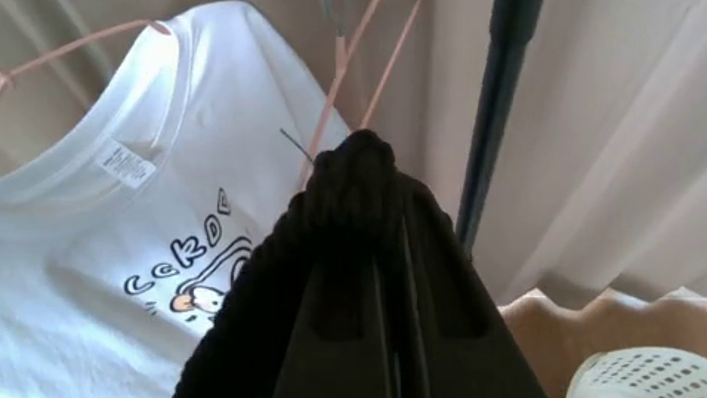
greater camera distance (the point at (595, 315), the point at (703, 196)): The point at (595, 315).
farther one between the point at (271, 25) and the point at (546, 349): The point at (546, 349).
farther from lens, the point at (348, 49) or the point at (531, 204): The point at (531, 204).
measured depth of the point at (537, 338): 128.6 cm.
the point at (348, 49) → the point at (531, 204) length: 44.7 cm.
the point at (546, 349) to the point at (537, 338) dist: 3.6 cm.
